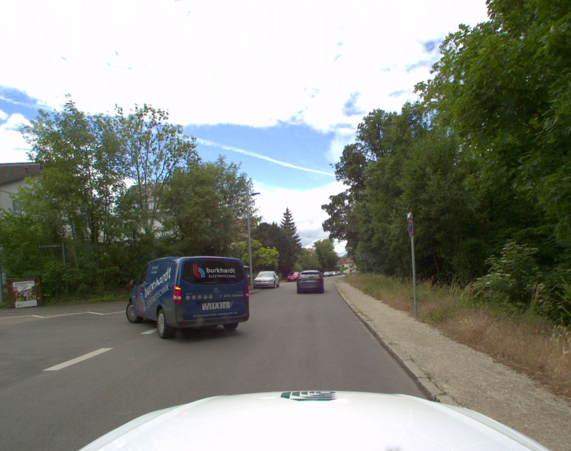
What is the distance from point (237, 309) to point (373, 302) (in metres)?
7.31

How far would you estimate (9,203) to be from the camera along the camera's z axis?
21.3 metres

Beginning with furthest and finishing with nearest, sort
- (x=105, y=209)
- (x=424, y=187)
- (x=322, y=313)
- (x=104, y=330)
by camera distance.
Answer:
(x=105, y=209) → (x=424, y=187) → (x=322, y=313) → (x=104, y=330)

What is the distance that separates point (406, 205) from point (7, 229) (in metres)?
19.1

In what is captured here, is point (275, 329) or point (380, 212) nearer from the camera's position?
point (275, 329)

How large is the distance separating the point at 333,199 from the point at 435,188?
58.1 m

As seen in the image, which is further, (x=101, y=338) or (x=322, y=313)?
(x=322, y=313)

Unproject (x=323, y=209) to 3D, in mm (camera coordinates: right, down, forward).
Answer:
(8446, -3202, 73615)

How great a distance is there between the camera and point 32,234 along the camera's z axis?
17.1 metres

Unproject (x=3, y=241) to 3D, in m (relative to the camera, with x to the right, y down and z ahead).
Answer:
(-13.63, 0.86, 17.09)

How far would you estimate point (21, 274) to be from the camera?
658 inches

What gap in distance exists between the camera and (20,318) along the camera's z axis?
12.9m

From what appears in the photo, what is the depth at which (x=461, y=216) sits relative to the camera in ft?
42.4

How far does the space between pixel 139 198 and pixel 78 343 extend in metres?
11.1

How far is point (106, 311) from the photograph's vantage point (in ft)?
46.6

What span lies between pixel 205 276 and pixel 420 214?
9.91 m

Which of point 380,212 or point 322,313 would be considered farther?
point 380,212

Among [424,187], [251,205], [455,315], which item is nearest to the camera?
[455,315]

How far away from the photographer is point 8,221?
56.9ft

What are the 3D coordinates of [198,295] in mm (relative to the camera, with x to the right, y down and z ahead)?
(-1828, 1482, 7082)

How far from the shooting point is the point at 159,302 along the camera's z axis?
7.85 m

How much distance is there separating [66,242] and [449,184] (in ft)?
62.7

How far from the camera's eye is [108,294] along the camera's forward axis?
1786cm
